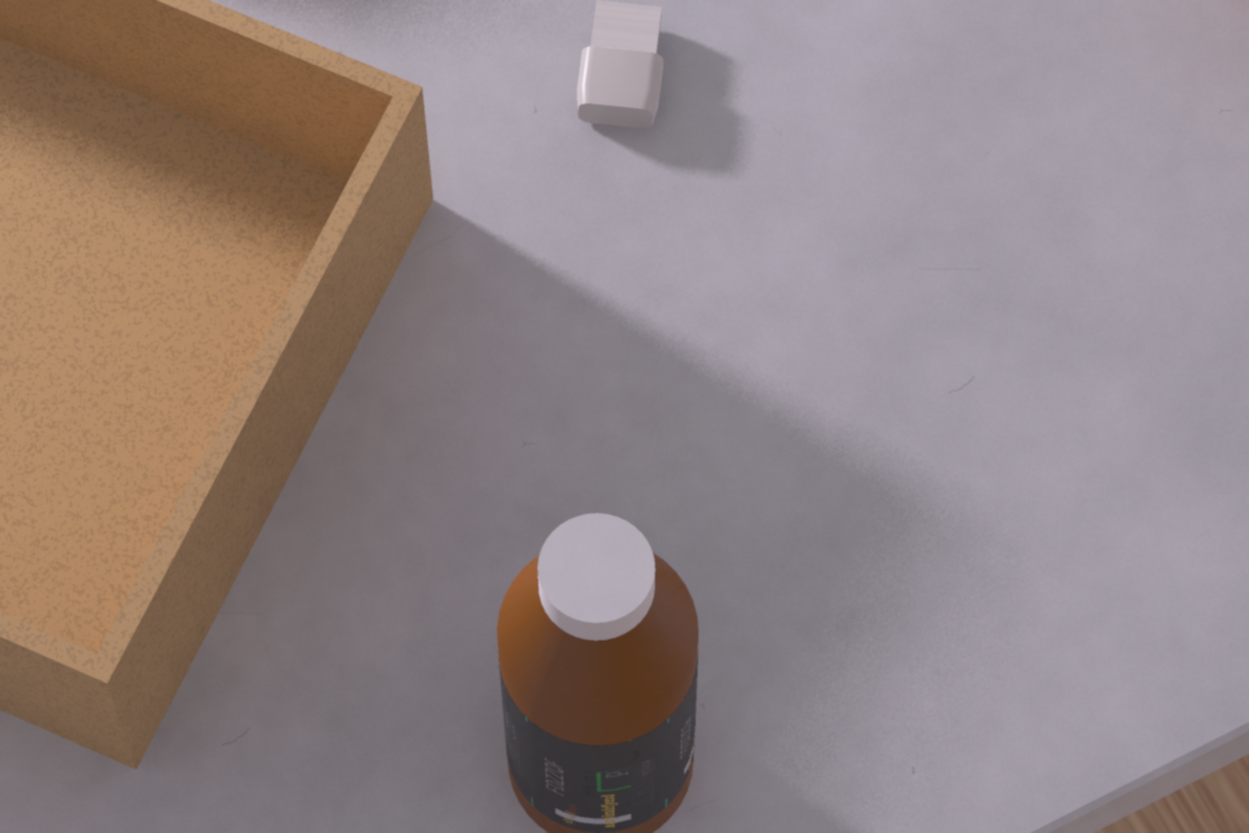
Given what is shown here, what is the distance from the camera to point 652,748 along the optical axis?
1177 mm

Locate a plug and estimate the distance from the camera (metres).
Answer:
(622, 66), 1.327 metres

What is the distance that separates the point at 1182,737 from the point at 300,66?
1.054 ft

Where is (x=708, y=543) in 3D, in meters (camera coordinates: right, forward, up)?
(0.025, 1.282, -0.037)

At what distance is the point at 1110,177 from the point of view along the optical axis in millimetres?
1329

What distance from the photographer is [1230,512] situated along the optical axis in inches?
50.62

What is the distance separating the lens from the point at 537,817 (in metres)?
1.24

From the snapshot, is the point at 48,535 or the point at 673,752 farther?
the point at 48,535

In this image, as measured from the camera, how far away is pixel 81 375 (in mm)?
1300

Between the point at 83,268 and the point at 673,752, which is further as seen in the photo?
the point at 83,268

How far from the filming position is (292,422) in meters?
1.27

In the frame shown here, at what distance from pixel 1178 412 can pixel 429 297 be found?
22.7 cm

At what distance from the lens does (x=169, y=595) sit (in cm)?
121.2

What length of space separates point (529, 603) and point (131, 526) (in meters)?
0.19

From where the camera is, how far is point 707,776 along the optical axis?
1254 mm

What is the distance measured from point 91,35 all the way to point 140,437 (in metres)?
0.12

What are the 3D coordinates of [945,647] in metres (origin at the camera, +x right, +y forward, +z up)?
(0.093, 1.269, -0.067)
